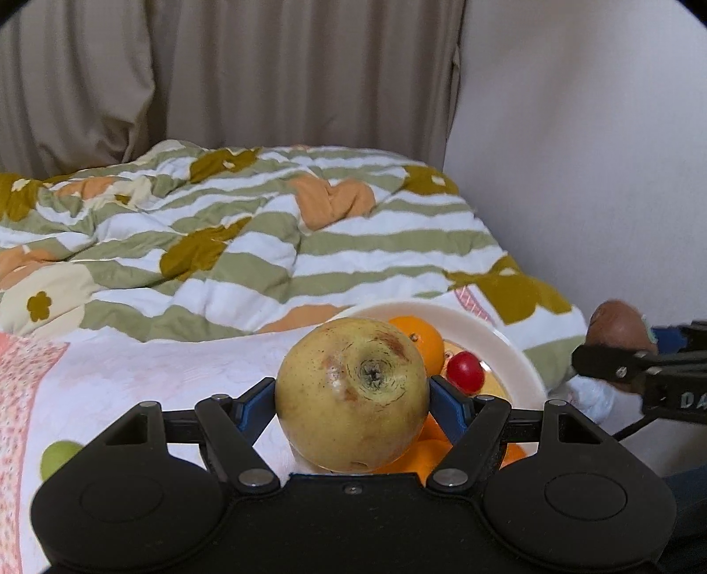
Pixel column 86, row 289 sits 503 mm from the camera.
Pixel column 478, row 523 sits 48 mm from the camera.
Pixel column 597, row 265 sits 622 mm from the camera.
